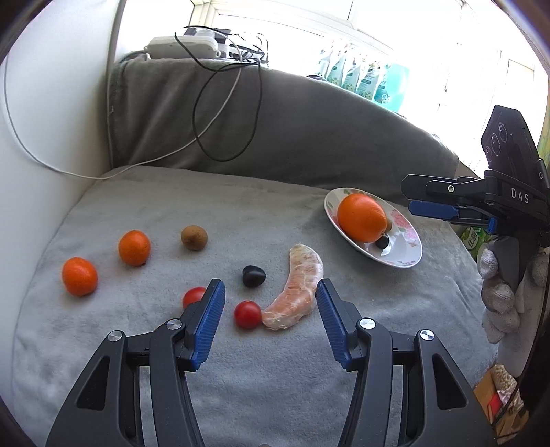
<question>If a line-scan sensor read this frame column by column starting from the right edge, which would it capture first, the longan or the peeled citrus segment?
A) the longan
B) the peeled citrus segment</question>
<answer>B) the peeled citrus segment</answer>
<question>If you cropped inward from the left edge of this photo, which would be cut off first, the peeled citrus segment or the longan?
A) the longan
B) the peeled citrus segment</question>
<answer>A) the longan</answer>
